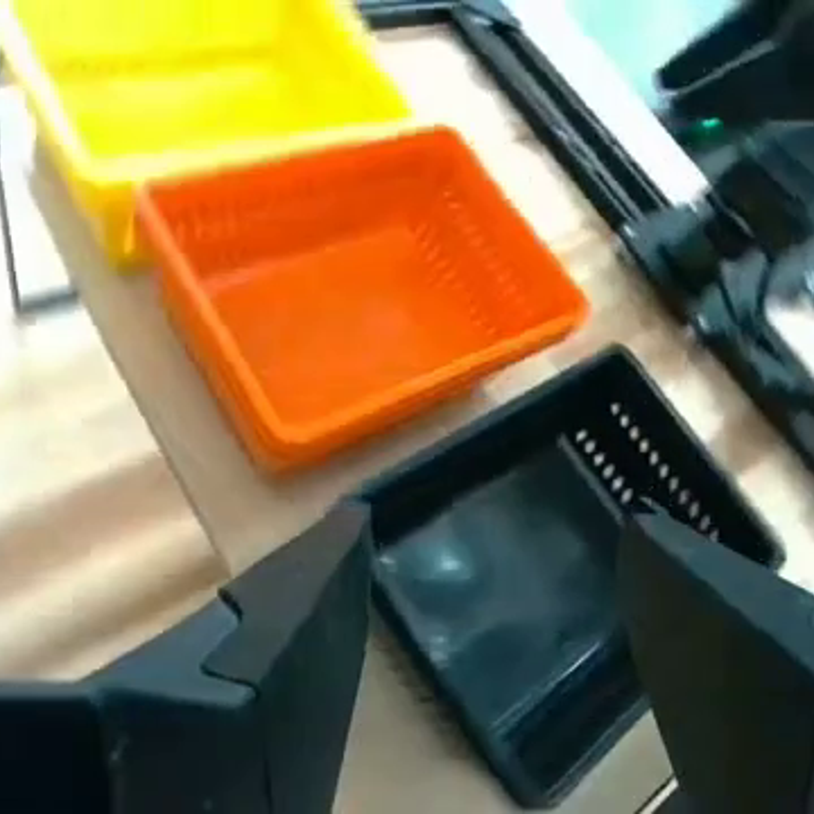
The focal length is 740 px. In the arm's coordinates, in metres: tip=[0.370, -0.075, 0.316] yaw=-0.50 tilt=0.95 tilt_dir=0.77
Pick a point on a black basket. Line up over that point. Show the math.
Black basket: at (537, 575)
Spot straight below the gripper: (210, 761)
Error right in the image ≈ 0.113 m
Error up in the image ≈ 0.068 m
Image right, in the arm's axes = (cos(yaw), sin(yaw)) = (cos(-0.50), sin(-0.50)) = (0.878, -0.479)
Image up, in the arm's axes = (-sin(yaw), cos(yaw)) = (0.479, 0.878)
Move = error right · image right + error up · image up = 0.113 · (0.878, -0.479) + 0.068 · (0.479, 0.878) = (0.132, 0.006) m
Goal = tip + move = (0.370, -0.075) + (0.132, 0.006) = (0.502, -0.069) m
Length of the move = √(0.132² + 0.006²) = 0.132 m
Lined up to begin with (within 0.02 m)? 0.132 ≥ 0.02, so no
